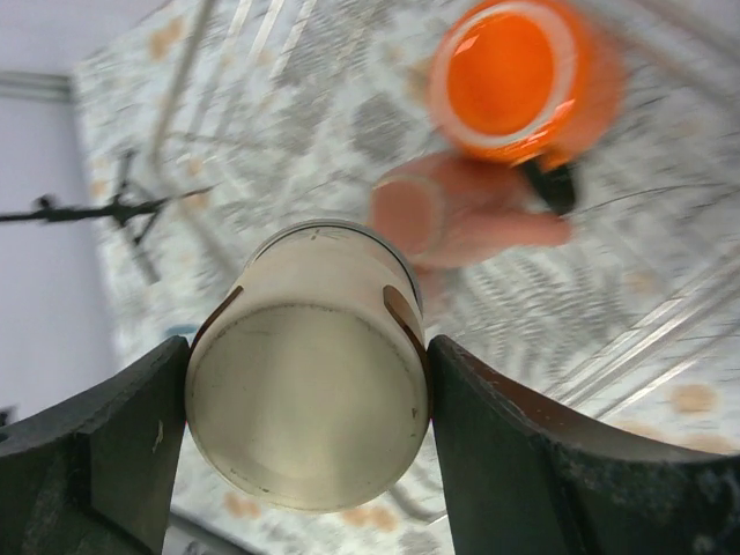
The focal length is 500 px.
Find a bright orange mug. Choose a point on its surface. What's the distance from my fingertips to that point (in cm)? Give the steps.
Where the fingertips would meet: pixel (309, 344), depth ≈ 14.9 cm
Bright orange mug: pixel (502, 72), depth ≈ 25.5 cm
Forward = object depth − fingertip depth = 25.5 − 14.9 = 10.6 cm
Right of the fingertips ≈ 9.8 cm
Down from the fingertips ≈ -12.7 cm
Total distance = √(forward² + right² + down²) = √(10.6² + 9.8² + (-12.7)²) = 19.2 cm
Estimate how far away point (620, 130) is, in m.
0.32
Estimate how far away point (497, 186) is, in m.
0.30
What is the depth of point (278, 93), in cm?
50.6
